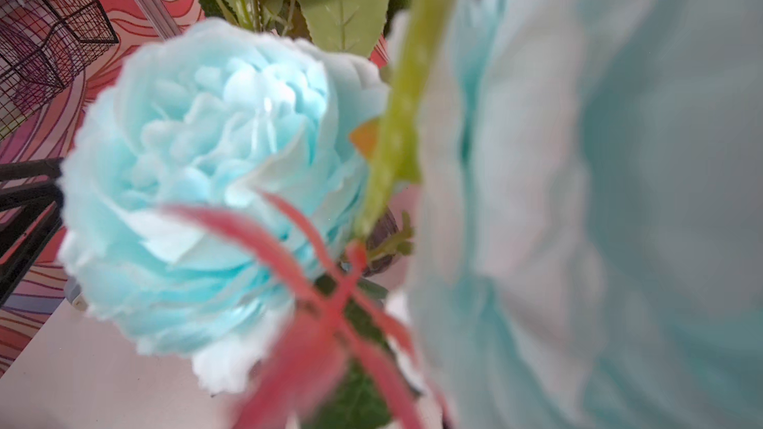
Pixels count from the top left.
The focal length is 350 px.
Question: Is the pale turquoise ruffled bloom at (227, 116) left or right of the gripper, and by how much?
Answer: Left 3.3 cm

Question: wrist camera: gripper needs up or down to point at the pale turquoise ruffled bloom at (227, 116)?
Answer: Up

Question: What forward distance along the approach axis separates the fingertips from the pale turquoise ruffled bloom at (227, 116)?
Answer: About 1.9 cm

